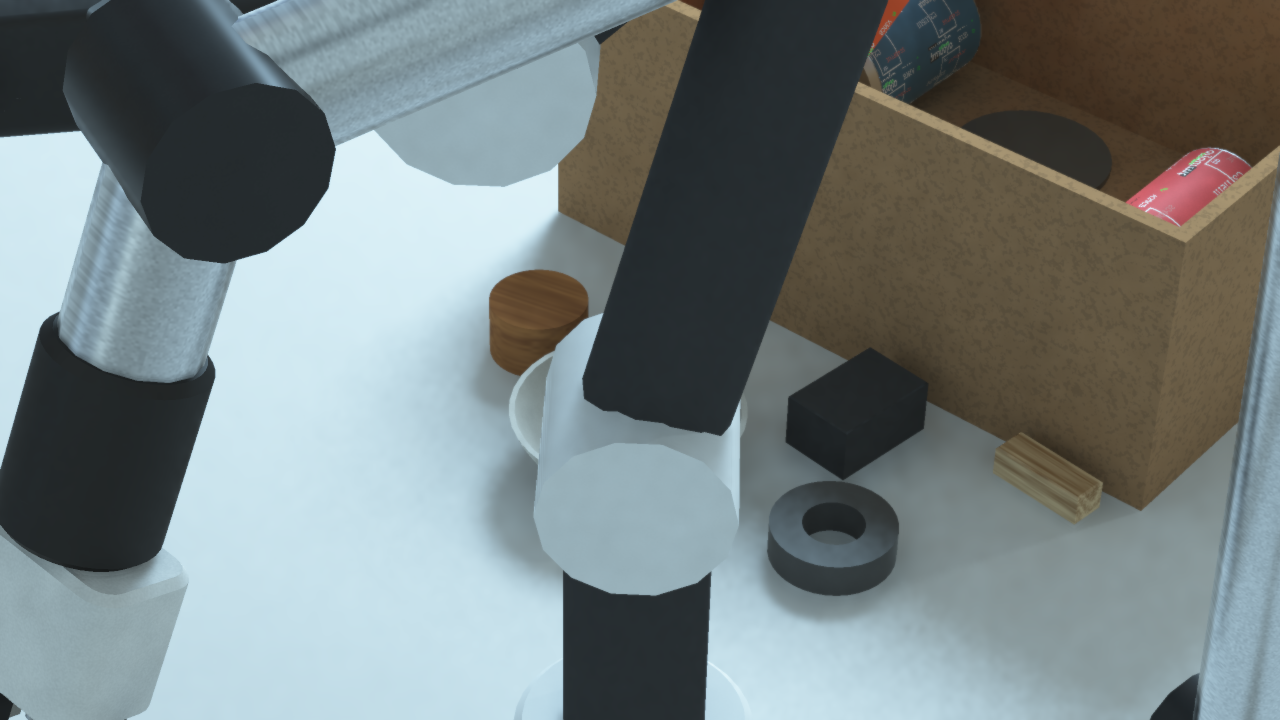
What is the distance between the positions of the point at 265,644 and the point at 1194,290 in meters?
0.483

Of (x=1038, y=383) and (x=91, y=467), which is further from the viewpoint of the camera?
(x=1038, y=383)

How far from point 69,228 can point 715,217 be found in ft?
2.183

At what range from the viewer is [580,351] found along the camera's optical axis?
119.9cm

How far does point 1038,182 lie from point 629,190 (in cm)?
29.1

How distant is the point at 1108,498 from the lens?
147.8 cm

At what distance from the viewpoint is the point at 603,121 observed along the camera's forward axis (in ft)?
5.266

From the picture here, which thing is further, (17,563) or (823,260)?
(823,260)

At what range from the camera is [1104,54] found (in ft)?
5.664

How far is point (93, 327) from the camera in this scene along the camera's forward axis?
773 millimetres

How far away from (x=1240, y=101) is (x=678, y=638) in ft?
2.030

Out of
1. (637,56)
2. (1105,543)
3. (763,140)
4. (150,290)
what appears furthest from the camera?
(637,56)

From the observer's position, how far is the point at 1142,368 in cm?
142.3

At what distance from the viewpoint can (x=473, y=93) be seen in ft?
3.323

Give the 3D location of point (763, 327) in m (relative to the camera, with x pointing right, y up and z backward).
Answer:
(0.049, 0.013, -1.141)

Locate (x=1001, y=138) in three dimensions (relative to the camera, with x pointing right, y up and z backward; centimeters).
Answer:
(21.8, 13.3, -172.6)

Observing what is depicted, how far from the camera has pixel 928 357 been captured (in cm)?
152.1
